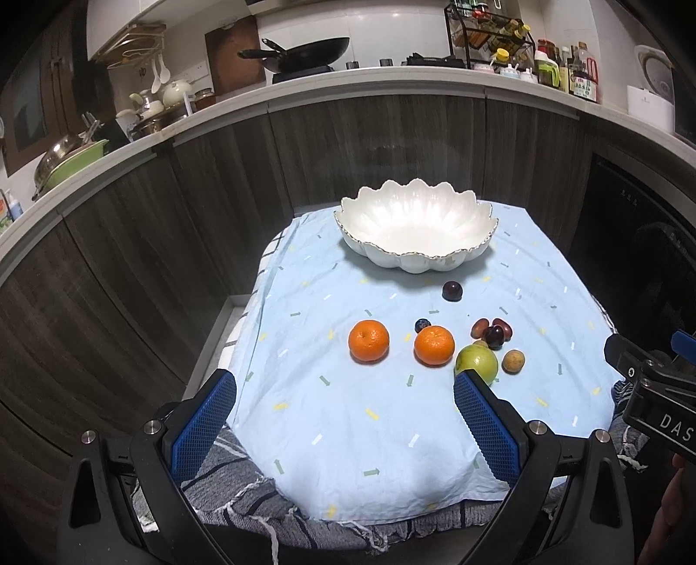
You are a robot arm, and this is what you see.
Q1. For moving the white scalloped bowl at 416,228 to the orange fruit at 368,338, state the direction in the image: up or down.
A) down
B) up
A1. A

Q2. what's the camera-frame offset from the white scalloped bowl at 416,228 to the blue cloth at 320,420 (left/right, up/down, forward/back)?
A) 0.167m left; 0.261m up; 0.247m back
B) 0.167m left; 0.261m down; 0.247m back
C) 0.167m right; 0.261m down; 0.247m back
D) 0.167m right; 0.261m up; 0.247m back
A2. B

Q3. Would you say the orange fruit at 368,338 is narrower than 0.021m?
A) No
B) Yes
A3. A

Q4. To get the green apple over to the orange fruit at 368,338, would it have to go right or left in the image?
A) left
B) right
A4. A

Q5. When the green apple is moved to the white scalloped bowl at 416,228, is the motion up or down in the image?
A) up
B) down
A5. A

